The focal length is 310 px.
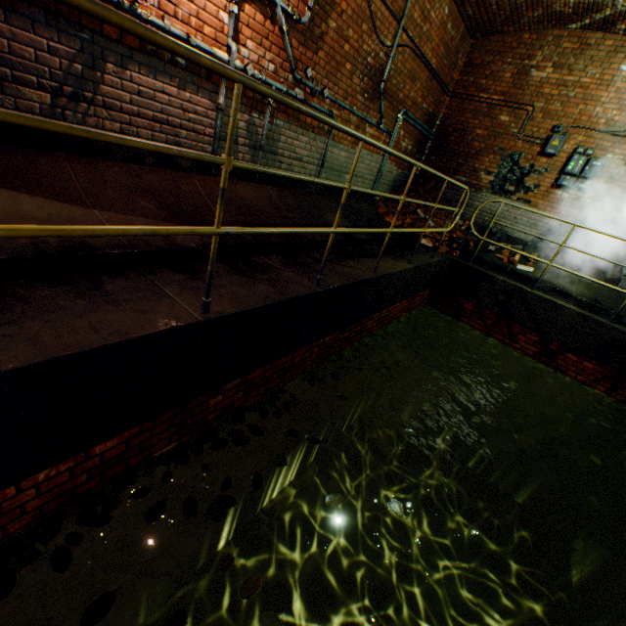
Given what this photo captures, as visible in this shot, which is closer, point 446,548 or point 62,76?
point 62,76

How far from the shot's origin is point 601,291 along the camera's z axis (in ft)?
21.9

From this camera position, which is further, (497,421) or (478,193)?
(478,193)

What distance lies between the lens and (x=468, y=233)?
8.19 meters

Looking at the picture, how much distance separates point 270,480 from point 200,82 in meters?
5.39

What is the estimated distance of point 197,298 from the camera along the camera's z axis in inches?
85.8

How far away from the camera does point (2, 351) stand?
1.34 m

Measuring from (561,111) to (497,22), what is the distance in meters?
2.37

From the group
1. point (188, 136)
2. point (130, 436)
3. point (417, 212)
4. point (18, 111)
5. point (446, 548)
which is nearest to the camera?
point (130, 436)

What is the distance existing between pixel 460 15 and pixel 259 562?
36.5 feet

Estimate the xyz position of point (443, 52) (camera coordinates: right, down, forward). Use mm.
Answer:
(2886, -5761, 6918)

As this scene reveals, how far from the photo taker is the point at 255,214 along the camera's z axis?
404 centimetres

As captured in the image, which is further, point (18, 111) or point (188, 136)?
point (188, 136)

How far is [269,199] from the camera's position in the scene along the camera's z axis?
14.8ft

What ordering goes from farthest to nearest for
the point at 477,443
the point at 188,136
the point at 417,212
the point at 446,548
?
the point at 417,212 > the point at 477,443 > the point at 446,548 > the point at 188,136

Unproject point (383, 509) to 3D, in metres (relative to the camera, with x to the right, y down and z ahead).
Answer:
(1.52, 4.19, 6.69)

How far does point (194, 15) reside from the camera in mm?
3104

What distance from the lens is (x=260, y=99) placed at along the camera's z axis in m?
4.09

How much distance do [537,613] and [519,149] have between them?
9.31 meters

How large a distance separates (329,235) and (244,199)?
4.23 feet

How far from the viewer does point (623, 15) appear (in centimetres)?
561

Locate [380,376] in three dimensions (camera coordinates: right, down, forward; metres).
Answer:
(1.61, 1.52, 7.52)

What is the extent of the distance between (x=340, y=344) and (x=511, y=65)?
797cm
